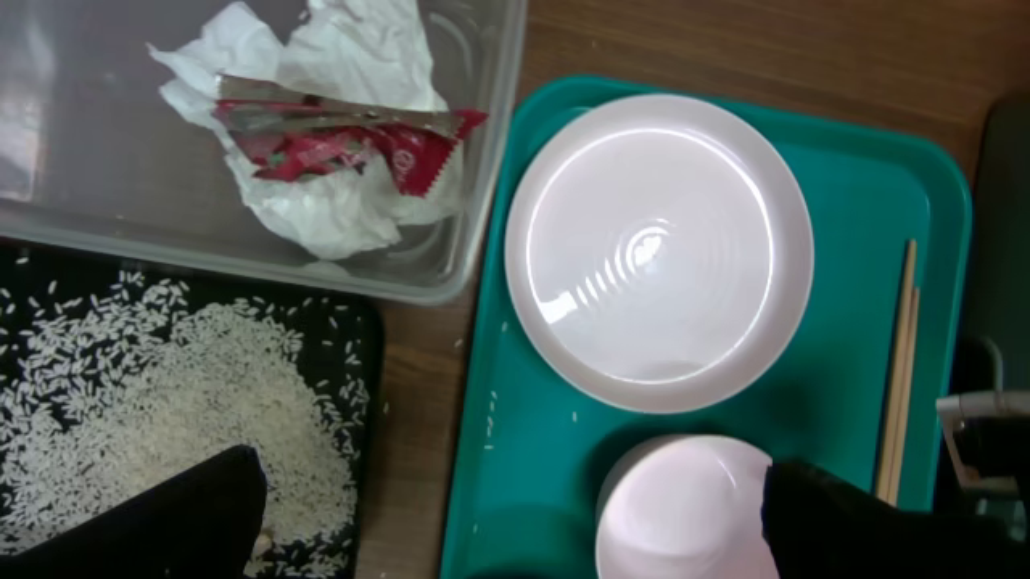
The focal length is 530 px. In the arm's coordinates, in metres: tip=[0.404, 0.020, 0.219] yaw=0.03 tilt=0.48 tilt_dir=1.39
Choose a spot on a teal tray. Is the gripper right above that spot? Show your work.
Teal tray: at (881, 182)
Going straight down, the gripper lands at: (474, 354)
Gap right in the image ≈ 0.266 m
Gap up in the image ≈ 0.111 m
Image right, in the arm's axes = (cos(yaw), sin(yaw)) = (cos(0.03), sin(0.03)) = (1.000, 0.030)
Image up, in the arm's axes = (-sin(yaw), cos(yaw)) = (-0.030, 1.000)
Move = gap right × image right + gap up × image up = 0.266 × (1.000, 0.030) + 0.111 × (-0.030, 1.000) = (0.263, 0.119) m
Goal = tip + move = (0.404, 0.020) + (0.263, 0.119) = (0.667, 0.139) m
Distance to move = √(0.263² + 0.119²) = 0.289 m
Lined up (within 0.02 m)? 0.289 ≥ 0.02, so no
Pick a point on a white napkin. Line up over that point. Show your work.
White napkin: at (356, 57)
Going straight down, the gripper lands at: (474, 354)
Gap right in the image ≈ -0.062 m
Gap up in the image ≈ 0.154 m
Image right, in the arm's axes = (cos(yaw), sin(yaw)) = (cos(0.03), sin(0.03)) = (1.000, 0.030)
Image up, in the arm's axes = (-sin(yaw), cos(yaw)) = (-0.030, 1.000)
Move = gap right × image right + gap up × image up = -0.062 × (1.000, 0.030) + 0.154 × (-0.030, 1.000) = (-0.067, 0.152) m
Goal = tip + move = (0.404, 0.020) + (-0.067, 0.152) = (0.337, 0.172) m
Distance to move = √((-0.067)² + 0.152²) = 0.166 m
Lined up before the move (within 0.02 m)? 0.166 ≥ 0.02, so no
